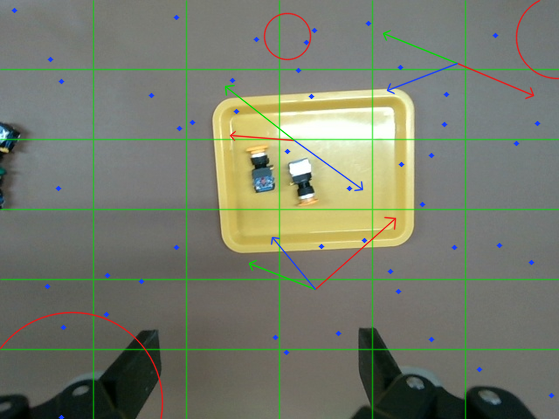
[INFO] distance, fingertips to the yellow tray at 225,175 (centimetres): 45
